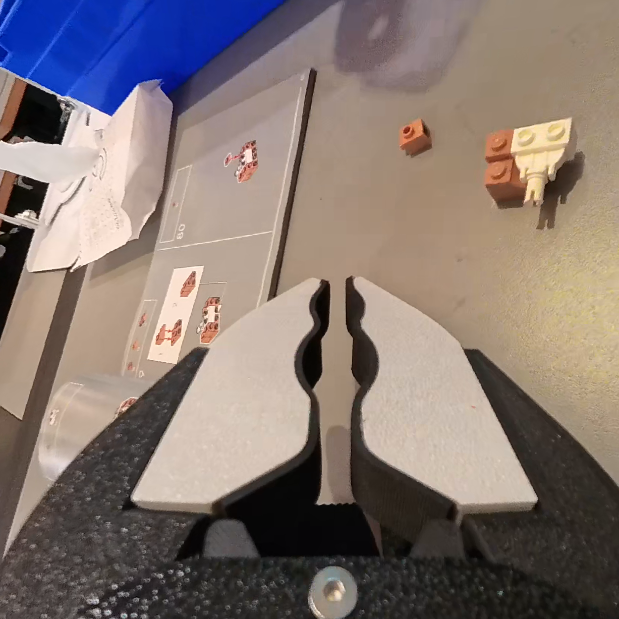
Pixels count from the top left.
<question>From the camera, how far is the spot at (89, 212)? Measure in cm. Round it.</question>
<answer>34</answer>
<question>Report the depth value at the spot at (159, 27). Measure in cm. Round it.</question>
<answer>29</answer>
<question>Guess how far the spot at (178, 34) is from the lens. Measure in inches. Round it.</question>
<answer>11</answer>
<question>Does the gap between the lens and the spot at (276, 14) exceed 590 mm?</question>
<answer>no</answer>
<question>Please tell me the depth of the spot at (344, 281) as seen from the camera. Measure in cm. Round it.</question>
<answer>17</answer>
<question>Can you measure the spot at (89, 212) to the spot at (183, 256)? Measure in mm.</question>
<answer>133</answer>
